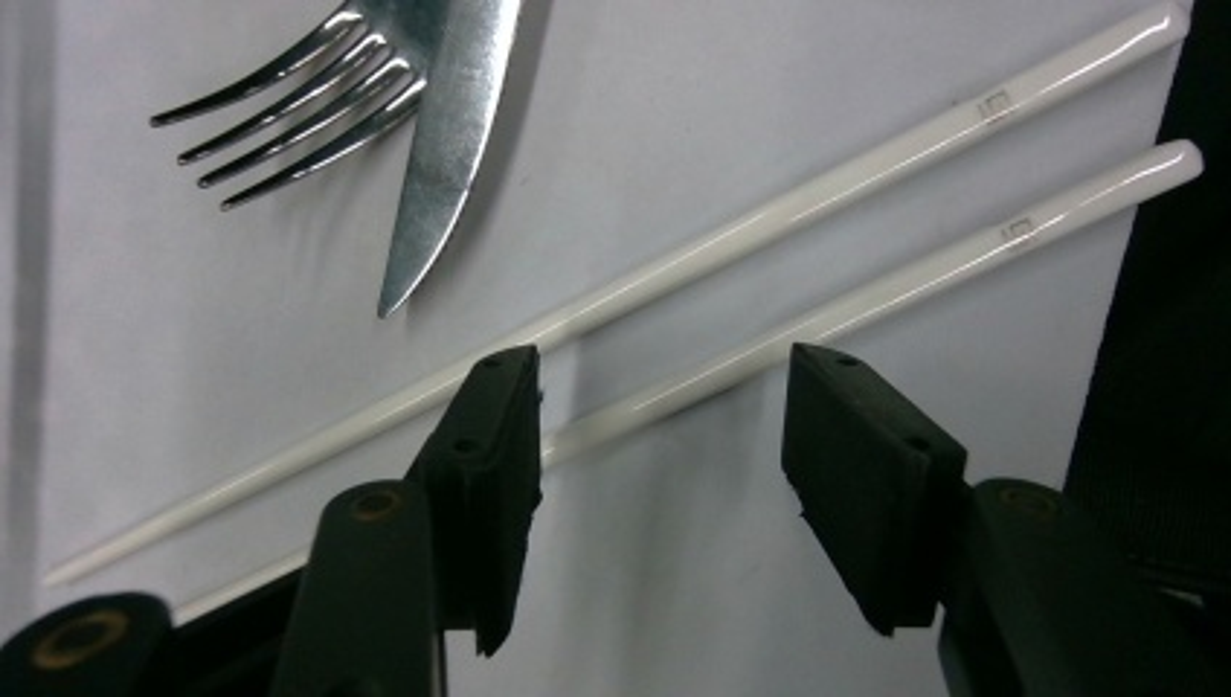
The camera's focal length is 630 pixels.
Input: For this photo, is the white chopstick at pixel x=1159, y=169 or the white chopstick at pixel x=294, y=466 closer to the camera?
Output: the white chopstick at pixel x=1159, y=169
